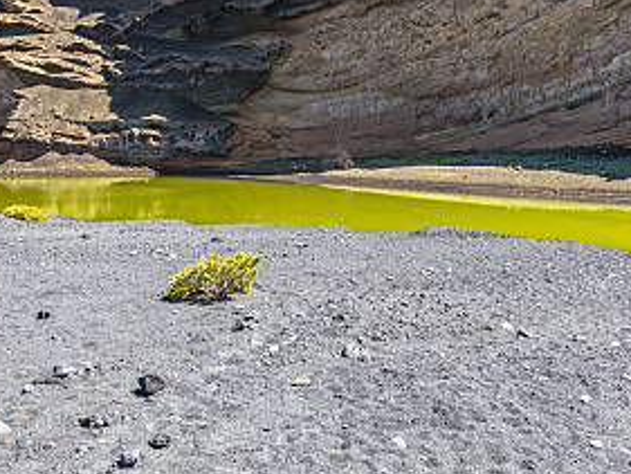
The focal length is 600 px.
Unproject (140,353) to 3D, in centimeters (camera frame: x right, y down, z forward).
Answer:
(-214, 147, 763)

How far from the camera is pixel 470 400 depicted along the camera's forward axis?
6146 millimetres

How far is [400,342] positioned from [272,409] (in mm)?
2566

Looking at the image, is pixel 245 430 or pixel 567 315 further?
pixel 567 315

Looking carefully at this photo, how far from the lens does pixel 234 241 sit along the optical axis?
16631 mm

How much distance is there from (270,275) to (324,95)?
34.9 meters

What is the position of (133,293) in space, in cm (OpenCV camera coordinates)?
(-314, 101, 1083)

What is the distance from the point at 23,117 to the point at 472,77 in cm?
3469

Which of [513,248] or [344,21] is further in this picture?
[344,21]

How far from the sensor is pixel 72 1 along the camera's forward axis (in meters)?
55.4

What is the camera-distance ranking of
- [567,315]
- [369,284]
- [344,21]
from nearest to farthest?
[567,315]
[369,284]
[344,21]

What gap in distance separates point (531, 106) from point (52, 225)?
28.9 m

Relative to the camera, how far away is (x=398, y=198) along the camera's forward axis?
3086cm

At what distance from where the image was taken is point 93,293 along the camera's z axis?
1082 cm

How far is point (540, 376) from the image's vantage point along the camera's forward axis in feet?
22.2

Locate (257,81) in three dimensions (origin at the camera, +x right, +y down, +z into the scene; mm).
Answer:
(-4265, -11833, 47090)

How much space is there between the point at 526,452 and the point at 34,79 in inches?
2102

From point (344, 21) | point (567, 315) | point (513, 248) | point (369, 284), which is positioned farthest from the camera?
point (344, 21)

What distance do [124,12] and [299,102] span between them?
1890cm

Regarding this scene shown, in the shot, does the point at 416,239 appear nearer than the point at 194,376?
No

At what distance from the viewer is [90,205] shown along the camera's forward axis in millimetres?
30608

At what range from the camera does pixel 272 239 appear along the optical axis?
17012mm

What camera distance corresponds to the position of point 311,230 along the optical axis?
18.7 metres
